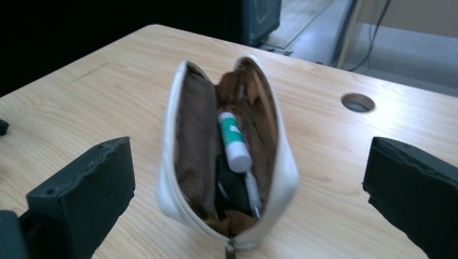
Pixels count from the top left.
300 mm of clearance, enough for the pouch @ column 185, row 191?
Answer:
yep
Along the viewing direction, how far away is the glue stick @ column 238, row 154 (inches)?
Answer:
Roughly 9.3 in from the viewpoint.
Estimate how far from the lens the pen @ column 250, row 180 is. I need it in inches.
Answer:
The camera is 9.6 in from the pen @ column 250, row 180.
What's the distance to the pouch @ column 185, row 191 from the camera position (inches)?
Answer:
The camera is 7.3 in from the pouch @ column 185, row 191.
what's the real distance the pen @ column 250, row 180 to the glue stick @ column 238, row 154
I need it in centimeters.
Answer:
3.2 cm or so.
